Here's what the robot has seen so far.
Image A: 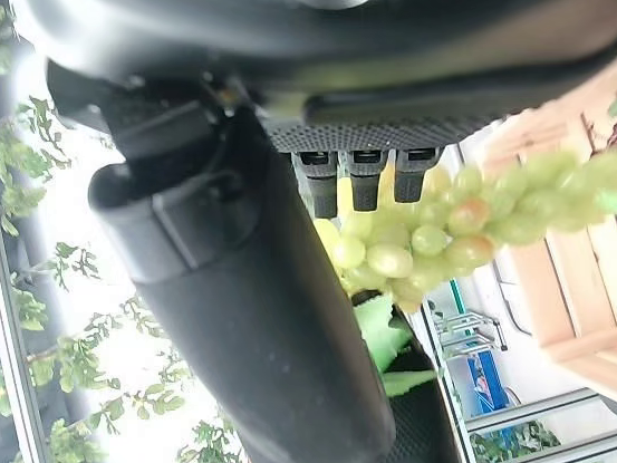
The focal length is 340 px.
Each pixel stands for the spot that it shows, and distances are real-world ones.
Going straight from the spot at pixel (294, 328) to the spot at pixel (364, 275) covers 4.6 in.
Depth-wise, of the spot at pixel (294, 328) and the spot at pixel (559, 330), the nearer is the spot at pixel (294, 328).
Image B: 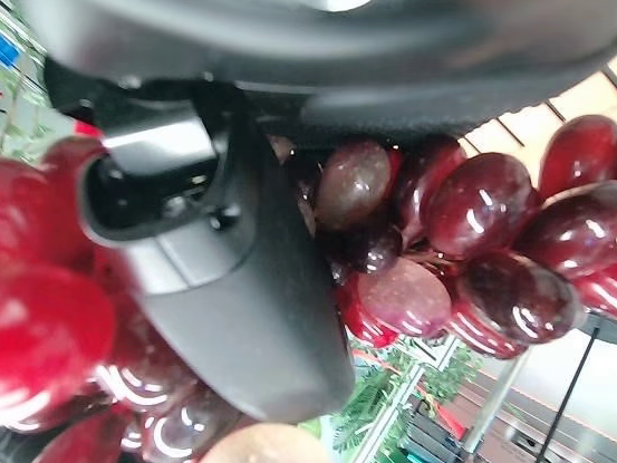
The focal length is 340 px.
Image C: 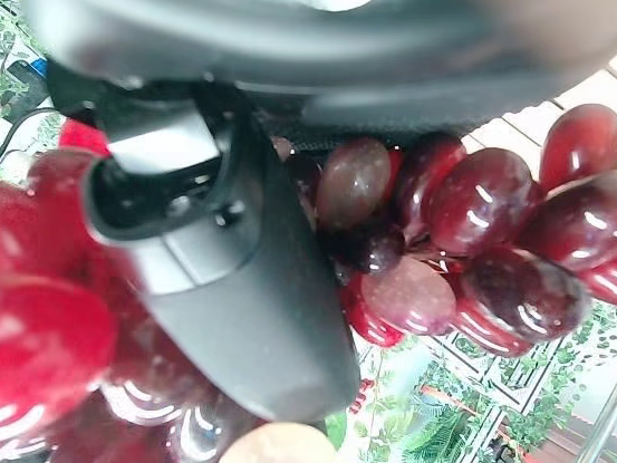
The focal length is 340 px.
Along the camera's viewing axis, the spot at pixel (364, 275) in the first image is 6.8 in out.
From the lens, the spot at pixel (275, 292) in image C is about 2.5 in away.
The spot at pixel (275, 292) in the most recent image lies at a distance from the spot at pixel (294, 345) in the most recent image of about 0.6 in.
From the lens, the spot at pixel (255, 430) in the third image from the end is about 2.6 in away.
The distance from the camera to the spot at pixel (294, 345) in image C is 2.7 in.
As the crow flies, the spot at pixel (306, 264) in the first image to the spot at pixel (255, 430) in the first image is 1.4 in.
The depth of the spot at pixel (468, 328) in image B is 3.6 in.
